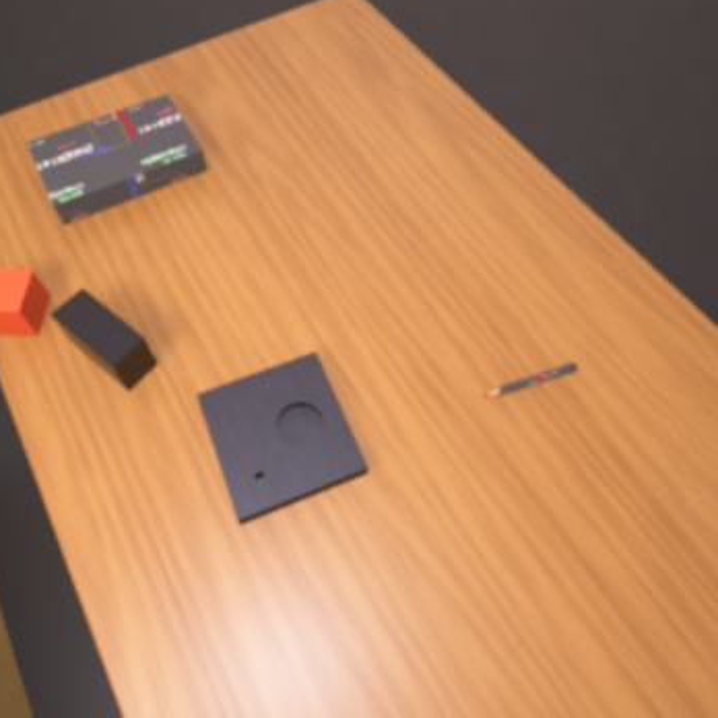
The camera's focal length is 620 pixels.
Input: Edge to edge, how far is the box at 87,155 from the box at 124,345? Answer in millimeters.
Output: 127
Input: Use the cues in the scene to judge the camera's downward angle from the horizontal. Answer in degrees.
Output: 63
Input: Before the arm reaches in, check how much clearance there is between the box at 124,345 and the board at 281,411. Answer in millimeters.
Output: 56
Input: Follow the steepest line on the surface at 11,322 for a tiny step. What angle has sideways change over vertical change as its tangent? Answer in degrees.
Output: 0
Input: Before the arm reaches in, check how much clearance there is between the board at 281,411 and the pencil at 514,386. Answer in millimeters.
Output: 124
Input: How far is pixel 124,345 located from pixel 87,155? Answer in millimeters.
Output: 258
